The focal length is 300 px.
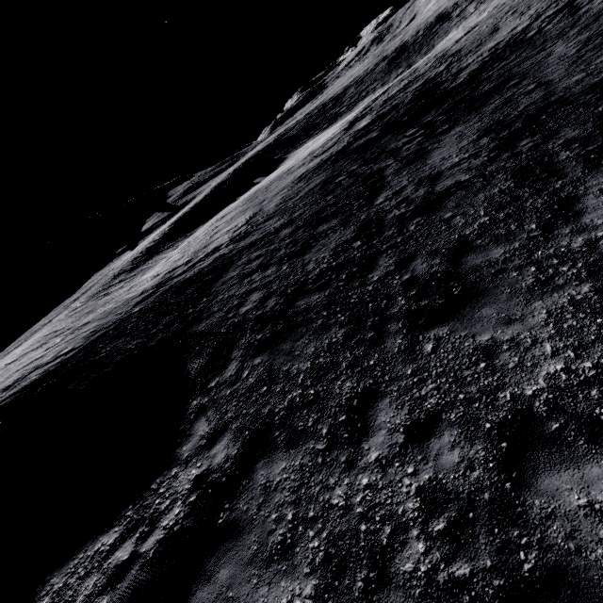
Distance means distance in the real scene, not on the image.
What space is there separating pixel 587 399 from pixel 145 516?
7.31m

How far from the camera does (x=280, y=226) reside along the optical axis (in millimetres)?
13336

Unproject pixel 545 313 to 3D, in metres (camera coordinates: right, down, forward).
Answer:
(3.86, 0.19, 4.76)

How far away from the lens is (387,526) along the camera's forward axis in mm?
3801

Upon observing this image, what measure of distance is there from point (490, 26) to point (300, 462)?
96.3 ft

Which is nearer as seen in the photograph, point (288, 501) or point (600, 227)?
point (288, 501)

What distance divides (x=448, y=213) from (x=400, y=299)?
3198 millimetres

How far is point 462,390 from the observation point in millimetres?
4547

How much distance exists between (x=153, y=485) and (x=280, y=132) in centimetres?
6069

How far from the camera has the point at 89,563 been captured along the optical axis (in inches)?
213

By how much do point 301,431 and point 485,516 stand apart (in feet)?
9.42

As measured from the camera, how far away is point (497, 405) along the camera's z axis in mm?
4176

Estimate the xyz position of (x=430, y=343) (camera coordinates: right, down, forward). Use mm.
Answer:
(2301, 750, 5395)

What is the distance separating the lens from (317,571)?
3.81m

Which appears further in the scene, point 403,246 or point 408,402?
point 403,246

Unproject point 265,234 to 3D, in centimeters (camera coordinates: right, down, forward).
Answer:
(-163, -302, 1353)

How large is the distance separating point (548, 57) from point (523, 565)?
17519 millimetres

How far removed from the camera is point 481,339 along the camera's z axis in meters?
4.97

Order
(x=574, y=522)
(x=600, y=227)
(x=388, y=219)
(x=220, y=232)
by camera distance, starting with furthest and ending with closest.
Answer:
(x=220, y=232), (x=388, y=219), (x=600, y=227), (x=574, y=522)

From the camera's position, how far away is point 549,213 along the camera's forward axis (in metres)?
6.23

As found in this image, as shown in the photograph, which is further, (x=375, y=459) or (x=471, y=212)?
(x=471, y=212)

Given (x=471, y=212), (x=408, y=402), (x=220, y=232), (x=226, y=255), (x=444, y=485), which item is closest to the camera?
(x=444, y=485)

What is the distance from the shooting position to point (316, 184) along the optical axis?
1527 centimetres
